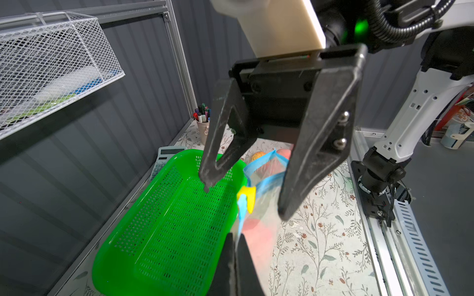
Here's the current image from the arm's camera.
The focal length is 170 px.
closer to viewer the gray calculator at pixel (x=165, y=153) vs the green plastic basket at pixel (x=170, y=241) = The green plastic basket.
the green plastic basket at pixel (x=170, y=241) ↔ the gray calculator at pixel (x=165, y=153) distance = 31.8 cm.
